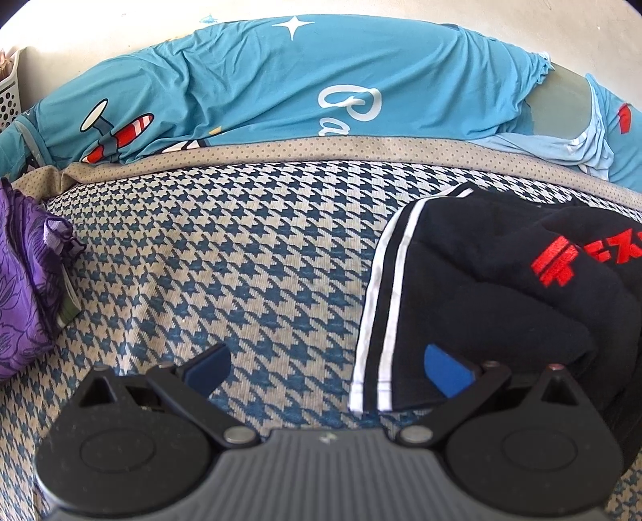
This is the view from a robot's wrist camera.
What's the distance to the houndstooth bed cover at (240, 261) from the camera position? A rough figure will do.
=> 0.25 m
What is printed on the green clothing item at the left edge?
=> The clothing item at the left edge is purple, not green, and it has a darker floral or leafy pattern.
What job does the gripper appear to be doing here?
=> Handling or tidying clothes
how far is the houndstooth bed cover at (240, 261) from the black garment at (501, 289) in real life
A rough figure will do.
=> 0.20 m
How far does the camera sit from the surface at (222, 299)? A rough figure will do.
=> 0.22 m
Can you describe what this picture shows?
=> A dark two-fingered gripper is over a patterned bed cover with a black garment with white stripes and red lettering, a purple cloth item, and a blue cartoon-print fabric along the back.
Which has the larger distance to the camera, the black garment at (501, 289) or the surface at (277, 43)?
=> the surface at (277, 43)
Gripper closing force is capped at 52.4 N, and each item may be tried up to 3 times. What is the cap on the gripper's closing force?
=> The closing force is capped at 52.4 N.
